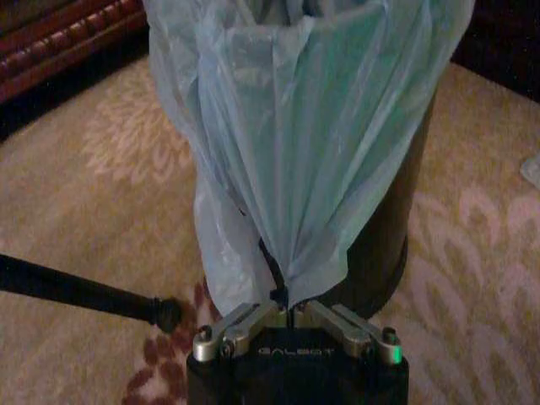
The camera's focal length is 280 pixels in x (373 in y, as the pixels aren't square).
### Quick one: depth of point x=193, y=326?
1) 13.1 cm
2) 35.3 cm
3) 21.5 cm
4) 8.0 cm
2

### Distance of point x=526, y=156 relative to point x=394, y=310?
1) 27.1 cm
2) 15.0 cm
1

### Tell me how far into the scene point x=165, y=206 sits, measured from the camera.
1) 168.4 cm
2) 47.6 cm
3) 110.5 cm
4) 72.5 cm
2

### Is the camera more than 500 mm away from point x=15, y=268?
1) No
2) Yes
1

